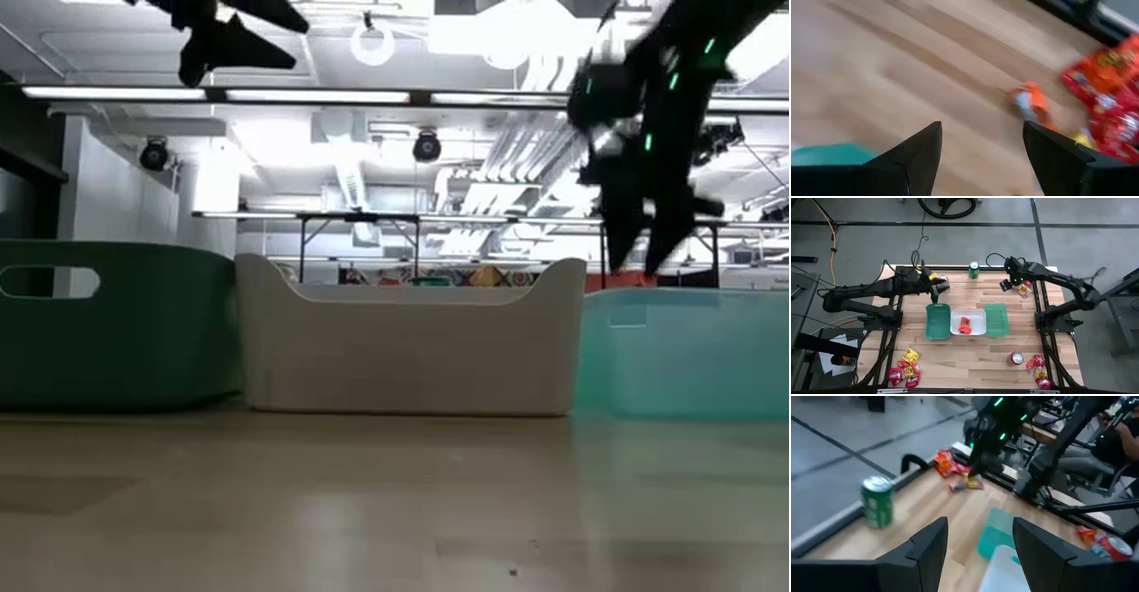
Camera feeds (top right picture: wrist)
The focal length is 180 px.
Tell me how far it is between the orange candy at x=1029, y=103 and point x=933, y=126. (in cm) approx. 15.2 centimetres
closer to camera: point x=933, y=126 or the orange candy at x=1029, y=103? point x=933, y=126
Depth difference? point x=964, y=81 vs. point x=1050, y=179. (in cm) approx. 14.8 centimetres
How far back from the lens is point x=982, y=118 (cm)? approx. 22.5 centimetres
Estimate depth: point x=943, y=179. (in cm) approx. 22.5 centimetres
